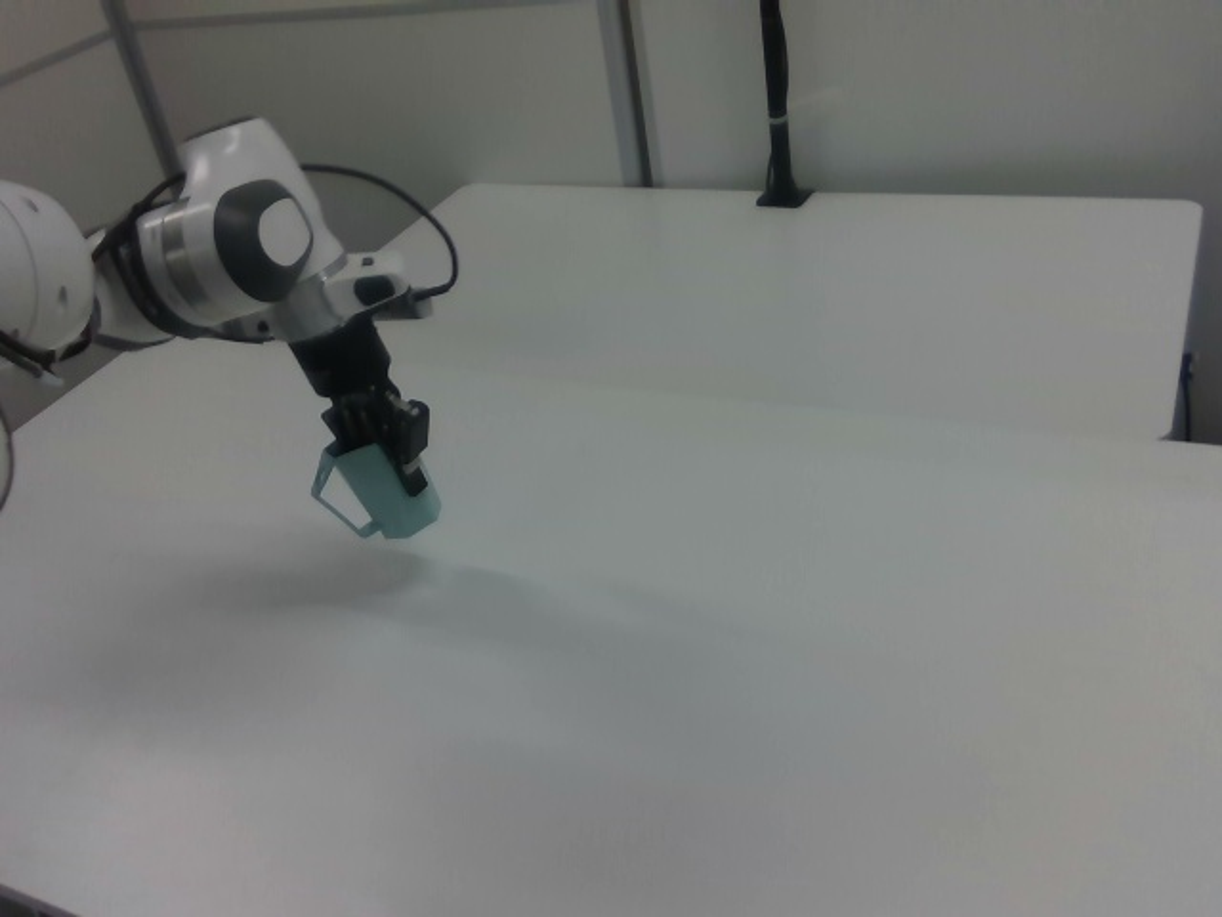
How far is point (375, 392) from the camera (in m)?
1.02
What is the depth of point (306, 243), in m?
0.92
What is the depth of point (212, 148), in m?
0.91
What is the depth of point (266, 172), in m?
0.92
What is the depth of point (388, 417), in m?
1.04
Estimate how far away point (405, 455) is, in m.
1.06
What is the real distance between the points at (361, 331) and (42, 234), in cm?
36.9
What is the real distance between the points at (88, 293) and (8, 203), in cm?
6.8
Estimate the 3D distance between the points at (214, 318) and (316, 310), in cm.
10.1
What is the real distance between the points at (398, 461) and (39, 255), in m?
0.46
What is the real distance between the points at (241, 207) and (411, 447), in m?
0.27
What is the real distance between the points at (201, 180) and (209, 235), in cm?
6.6
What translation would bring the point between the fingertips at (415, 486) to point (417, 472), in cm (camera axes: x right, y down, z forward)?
0.5, -1.3, -2.1
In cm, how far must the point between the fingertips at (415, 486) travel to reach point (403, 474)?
2.6
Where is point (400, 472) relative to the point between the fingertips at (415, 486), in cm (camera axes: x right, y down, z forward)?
-1.1, -1.3, -2.0
